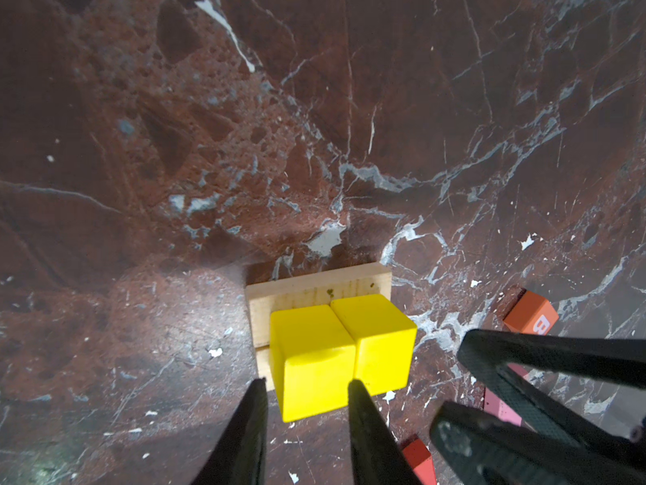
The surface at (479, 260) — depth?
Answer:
It's 0.190 m away.
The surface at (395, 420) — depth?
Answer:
It's 0.208 m away.
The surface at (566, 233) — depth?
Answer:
It's 0.218 m away.
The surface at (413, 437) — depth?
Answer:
It's 0.222 m away.
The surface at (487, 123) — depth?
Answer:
It's 0.159 m away.
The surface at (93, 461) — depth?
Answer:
It's 0.130 m away.
